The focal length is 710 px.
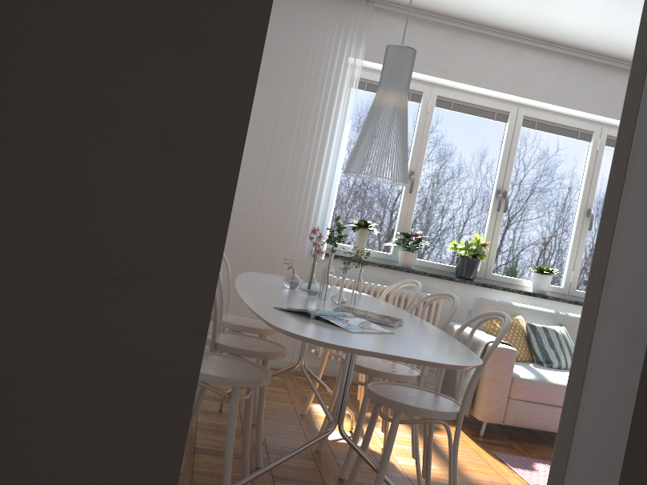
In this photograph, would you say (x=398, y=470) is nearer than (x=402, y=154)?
No

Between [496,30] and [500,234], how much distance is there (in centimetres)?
166

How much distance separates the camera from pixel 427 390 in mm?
3090

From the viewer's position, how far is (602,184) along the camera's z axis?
19.9 ft

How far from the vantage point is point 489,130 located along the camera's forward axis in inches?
232

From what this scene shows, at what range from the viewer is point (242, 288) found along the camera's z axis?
3.26m

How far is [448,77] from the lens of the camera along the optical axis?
556 cm

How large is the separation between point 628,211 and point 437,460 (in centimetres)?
330

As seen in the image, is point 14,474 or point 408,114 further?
point 408,114

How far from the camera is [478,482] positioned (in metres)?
3.63

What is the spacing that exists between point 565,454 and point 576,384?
0.28ft

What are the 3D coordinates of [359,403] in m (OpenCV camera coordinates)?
(0.22, 0.99, 4.37)

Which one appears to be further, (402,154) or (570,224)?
(570,224)

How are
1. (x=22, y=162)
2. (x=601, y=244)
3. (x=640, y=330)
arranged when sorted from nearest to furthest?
(x=22, y=162) → (x=640, y=330) → (x=601, y=244)

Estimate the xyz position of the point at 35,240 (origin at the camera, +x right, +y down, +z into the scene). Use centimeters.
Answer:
(-27, 0, 65)

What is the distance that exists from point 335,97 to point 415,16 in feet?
2.99

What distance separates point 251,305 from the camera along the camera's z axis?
273cm

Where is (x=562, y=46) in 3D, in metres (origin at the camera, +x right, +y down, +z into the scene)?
(1.90, -1.56, 5.65)

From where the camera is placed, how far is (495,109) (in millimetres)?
5879

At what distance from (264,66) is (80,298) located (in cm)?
482

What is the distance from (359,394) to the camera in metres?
4.35

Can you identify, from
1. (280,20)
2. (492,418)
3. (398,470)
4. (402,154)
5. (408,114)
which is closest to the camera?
(402,154)

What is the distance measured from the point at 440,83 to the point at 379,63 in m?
0.58
